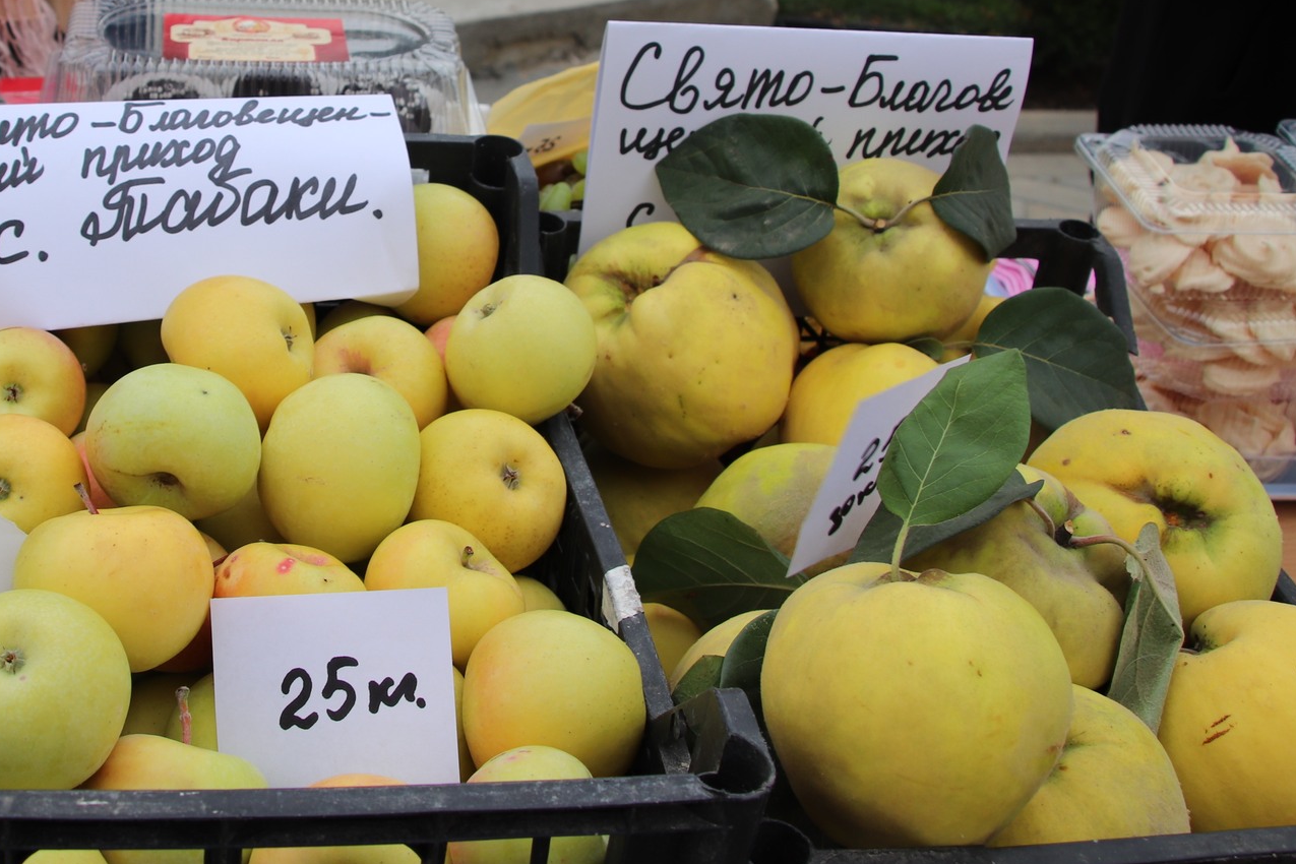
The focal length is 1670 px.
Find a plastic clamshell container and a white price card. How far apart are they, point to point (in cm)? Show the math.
Plastic clamshell container: at (266, 53), depth ≈ 86.9 cm
White price card: at (151, 204), depth ≈ 68.2 cm
Difference across the image ≈ 8.4 cm
Depth difference = 86.9 − 68.2 = 18.7 cm
Total distance = √(difference across the image² + depth difference²) = √(8.4² + 18.7²) = 20.5 cm
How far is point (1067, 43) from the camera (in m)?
2.521
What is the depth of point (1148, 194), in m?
0.843
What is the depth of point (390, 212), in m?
0.693
